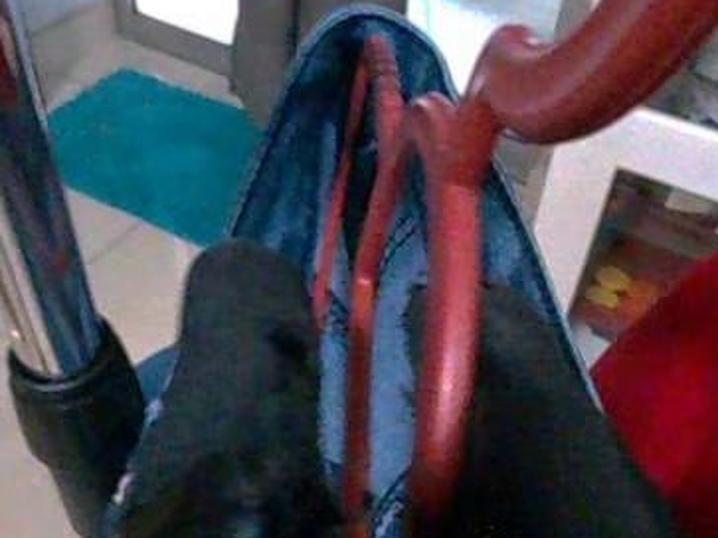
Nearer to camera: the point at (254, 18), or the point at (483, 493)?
The point at (483, 493).

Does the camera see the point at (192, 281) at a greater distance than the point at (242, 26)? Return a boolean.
False

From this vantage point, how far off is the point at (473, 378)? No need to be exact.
Roughly 7 centimetres.

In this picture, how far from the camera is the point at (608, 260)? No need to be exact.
Roughly 89 centimetres.

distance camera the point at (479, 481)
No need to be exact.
Roughly 7 centimetres.

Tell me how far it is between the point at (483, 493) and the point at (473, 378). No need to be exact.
Roughly 1 centimetre.

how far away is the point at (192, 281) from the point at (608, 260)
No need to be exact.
Roughly 85 centimetres.

